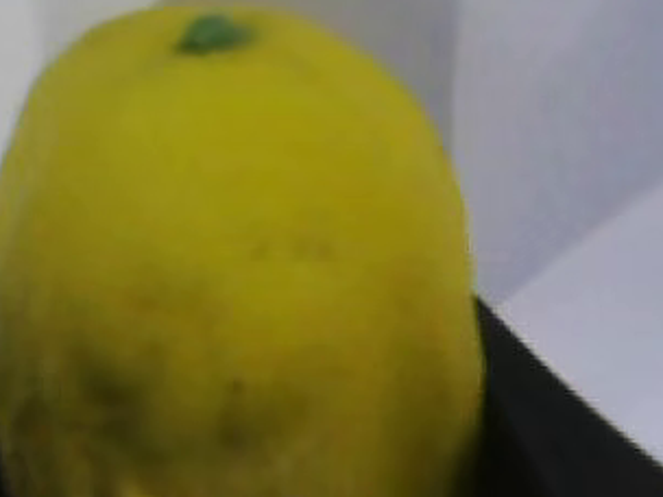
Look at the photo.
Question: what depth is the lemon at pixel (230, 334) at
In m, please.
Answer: roughly 0.082 m

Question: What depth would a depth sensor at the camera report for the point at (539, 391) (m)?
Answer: roughly 0.098 m

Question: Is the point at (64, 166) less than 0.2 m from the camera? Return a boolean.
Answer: true

